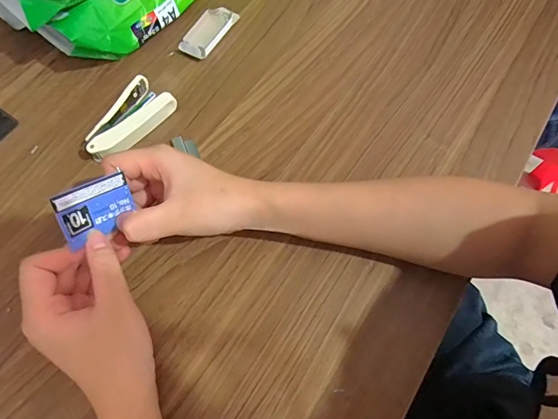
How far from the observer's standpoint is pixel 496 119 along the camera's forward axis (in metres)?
0.395

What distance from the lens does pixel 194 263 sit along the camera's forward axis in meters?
0.326

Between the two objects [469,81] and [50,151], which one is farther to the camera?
[469,81]

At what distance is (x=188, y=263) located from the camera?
0.326 metres

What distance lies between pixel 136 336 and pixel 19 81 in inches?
12.13

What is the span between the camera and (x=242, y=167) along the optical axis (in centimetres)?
36.5

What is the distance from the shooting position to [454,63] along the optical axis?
421 millimetres

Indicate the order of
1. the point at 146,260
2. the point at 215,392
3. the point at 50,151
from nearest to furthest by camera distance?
1. the point at 215,392
2. the point at 146,260
3. the point at 50,151

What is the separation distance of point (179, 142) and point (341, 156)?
154mm

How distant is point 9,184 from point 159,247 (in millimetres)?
154

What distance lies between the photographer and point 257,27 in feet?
1.418

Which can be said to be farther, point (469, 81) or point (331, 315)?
point (469, 81)

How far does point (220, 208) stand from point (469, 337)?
39.1cm

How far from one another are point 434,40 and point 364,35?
0.077 m

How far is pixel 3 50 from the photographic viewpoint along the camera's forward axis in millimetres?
411

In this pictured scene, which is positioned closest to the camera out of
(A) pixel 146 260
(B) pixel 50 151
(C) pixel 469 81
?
(A) pixel 146 260

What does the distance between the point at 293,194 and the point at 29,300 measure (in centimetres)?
18.5

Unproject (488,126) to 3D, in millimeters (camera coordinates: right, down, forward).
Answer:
(210, -84, 393)

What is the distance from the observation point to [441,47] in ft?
1.399

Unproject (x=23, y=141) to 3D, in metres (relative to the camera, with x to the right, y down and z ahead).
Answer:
(-0.243, -0.064, 0.371)

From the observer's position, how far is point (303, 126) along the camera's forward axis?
1.253 ft

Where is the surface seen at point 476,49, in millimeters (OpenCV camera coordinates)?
(218, -176, 429)

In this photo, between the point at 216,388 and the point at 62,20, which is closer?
the point at 216,388
